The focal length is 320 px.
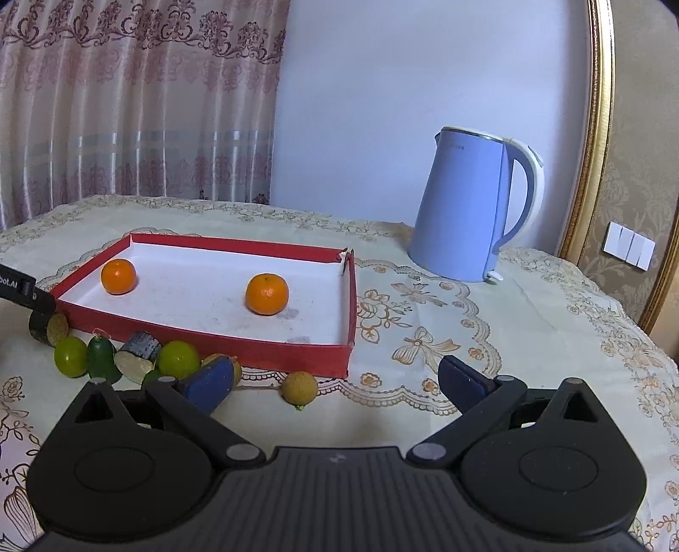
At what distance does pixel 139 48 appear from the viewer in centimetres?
69.7

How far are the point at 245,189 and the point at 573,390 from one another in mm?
1443

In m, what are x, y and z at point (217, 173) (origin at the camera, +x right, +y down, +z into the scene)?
(-0.502, -0.455, 1.200)

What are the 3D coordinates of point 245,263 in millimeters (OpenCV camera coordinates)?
(-118, -24, 391)

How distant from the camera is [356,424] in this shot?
20.7cm

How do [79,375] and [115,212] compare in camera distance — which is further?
[115,212]

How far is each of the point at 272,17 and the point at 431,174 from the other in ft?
4.003

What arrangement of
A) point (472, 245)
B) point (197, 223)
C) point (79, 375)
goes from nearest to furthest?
point (79, 375) → point (472, 245) → point (197, 223)

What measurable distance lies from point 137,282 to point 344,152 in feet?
3.345

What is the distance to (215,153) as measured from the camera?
45.45 inches

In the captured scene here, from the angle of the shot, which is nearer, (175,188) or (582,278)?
(582,278)

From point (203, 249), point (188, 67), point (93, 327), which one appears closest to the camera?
point (93, 327)

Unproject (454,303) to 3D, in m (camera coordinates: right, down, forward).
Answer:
(0.150, 0.026, 0.389)

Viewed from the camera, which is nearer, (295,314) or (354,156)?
(295,314)

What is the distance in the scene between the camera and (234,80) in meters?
1.058

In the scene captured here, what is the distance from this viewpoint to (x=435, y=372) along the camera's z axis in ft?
0.865

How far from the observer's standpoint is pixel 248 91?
1.128 meters

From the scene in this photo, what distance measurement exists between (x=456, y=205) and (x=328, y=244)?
213 millimetres

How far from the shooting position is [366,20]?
0.905m

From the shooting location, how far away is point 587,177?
24.45 inches

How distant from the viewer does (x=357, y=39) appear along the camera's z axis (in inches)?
37.70

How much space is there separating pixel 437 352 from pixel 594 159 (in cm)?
77.1

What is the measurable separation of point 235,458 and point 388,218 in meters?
1.175
